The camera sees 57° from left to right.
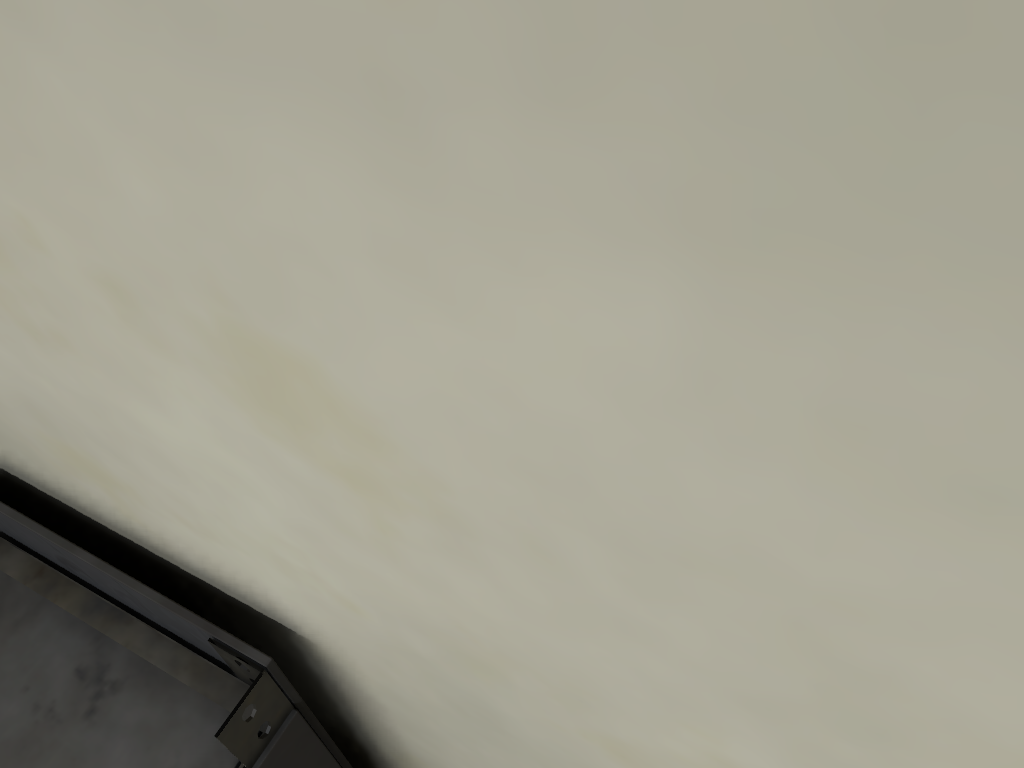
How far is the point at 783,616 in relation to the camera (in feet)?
0.748

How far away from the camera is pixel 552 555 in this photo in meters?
0.271

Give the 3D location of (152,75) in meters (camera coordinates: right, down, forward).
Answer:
(-0.075, -0.065, 0.196)

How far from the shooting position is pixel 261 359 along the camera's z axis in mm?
274

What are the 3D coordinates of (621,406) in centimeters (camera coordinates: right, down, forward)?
(2.3, 0.5, 19.8)

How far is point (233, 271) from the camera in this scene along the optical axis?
0.796 feet

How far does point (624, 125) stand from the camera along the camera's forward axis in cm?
14.2

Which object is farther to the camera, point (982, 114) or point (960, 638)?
point (960, 638)

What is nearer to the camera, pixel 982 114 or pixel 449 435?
pixel 982 114

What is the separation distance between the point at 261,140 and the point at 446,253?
0.045 m

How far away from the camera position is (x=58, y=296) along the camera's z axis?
32.2 centimetres

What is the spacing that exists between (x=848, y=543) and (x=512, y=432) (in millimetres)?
81

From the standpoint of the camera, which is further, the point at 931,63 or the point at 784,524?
the point at 784,524

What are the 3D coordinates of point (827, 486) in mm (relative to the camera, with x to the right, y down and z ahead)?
(61, 20, 182)

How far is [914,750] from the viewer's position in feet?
0.803

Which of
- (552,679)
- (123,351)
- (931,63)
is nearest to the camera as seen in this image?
(931,63)

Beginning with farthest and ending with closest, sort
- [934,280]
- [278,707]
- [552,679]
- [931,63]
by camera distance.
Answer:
[278,707] → [552,679] → [934,280] → [931,63]

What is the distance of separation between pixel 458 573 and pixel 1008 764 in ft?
0.557

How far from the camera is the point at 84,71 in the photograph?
209 millimetres

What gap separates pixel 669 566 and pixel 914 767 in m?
0.089

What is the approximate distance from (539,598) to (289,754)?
0.992ft

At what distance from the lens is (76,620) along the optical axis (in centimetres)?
57.0

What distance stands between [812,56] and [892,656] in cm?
15.1
